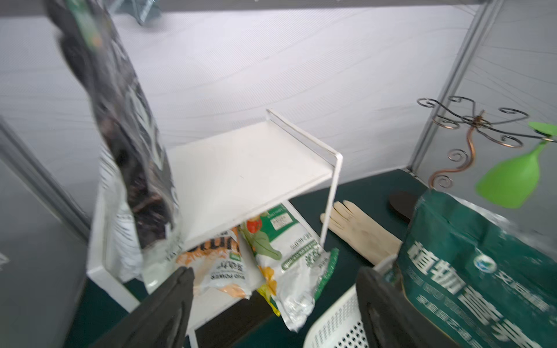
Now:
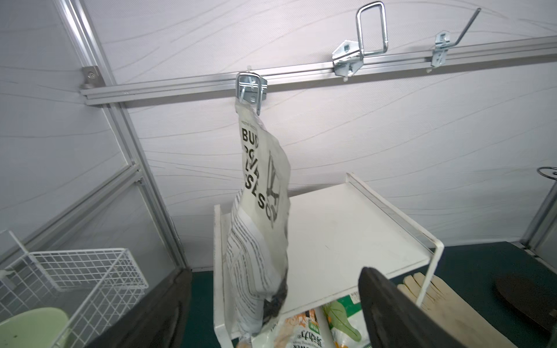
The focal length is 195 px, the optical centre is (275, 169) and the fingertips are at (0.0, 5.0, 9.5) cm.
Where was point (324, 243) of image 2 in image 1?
[238, 174]
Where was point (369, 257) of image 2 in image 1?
[279, 179]
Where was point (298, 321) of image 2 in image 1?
[219, 255]
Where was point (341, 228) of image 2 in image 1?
[257, 159]
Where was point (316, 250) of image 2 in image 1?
[229, 181]
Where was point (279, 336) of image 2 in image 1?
[198, 271]
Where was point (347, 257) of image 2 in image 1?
[259, 183]
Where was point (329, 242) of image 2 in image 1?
[244, 173]
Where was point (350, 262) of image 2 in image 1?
[261, 186]
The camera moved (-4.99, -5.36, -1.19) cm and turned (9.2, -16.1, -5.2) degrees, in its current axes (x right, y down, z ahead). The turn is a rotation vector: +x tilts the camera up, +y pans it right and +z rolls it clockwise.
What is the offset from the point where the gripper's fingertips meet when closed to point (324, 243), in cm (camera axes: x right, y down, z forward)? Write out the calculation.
Match in image 1: (238, 174)
Lens distortion: small, but non-square pixels can throw off triangulation
Depth by eye ≈ 29.6 cm
Right of the camera ≈ 7.4 cm
Down from the camera ≈ 10.6 cm
From the fingertips = (right, down, depth) − fingertips = (7.4, 10.6, 29.6) − (0.0, 5.0, 9.5) = (7.4, 5.6, 20.1) cm
Between the fingers? no
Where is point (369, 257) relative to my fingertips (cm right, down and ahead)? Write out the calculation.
Match in image 1: (279, 179)
Lens distortion: small, but non-square pixels can throw off triangulation
Depth by eye ≈ 27.0 cm
Right of the camera ≈ 13.0 cm
Down from the camera ≈ 11.5 cm
From the fingertips = (right, down, depth) − fingertips = (13.0, 11.5, 27.0) − (0.0, 5.0, 9.5) = (13.0, 6.5, 17.5) cm
Between the fingers? no
